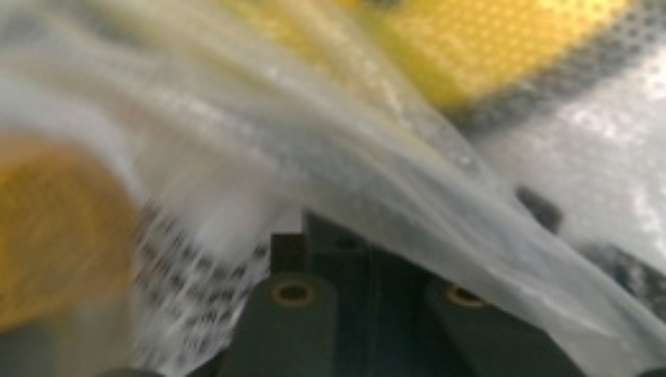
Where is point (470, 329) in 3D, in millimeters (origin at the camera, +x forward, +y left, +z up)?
(65, -16, -16)

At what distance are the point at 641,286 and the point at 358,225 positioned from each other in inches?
2.10

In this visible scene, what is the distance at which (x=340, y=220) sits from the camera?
8.9cm

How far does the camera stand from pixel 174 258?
0.104m

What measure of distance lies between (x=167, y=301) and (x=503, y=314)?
2.47 inches

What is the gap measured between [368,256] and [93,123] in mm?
66

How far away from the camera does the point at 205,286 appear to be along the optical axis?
0.336ft

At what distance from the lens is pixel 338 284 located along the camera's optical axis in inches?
3.15

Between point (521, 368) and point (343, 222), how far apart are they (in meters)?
0.037

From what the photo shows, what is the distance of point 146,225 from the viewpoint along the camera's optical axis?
10.8cm

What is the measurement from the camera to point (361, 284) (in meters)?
0.079

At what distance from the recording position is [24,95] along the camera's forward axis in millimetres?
115

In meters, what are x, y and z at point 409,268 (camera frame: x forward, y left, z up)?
(0.078, -0.010, -0.011)

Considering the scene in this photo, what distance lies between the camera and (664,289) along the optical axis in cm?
10.1

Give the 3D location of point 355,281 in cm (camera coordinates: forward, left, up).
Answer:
(7.9, -0.3, -1.3)

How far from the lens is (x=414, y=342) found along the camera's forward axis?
77mm
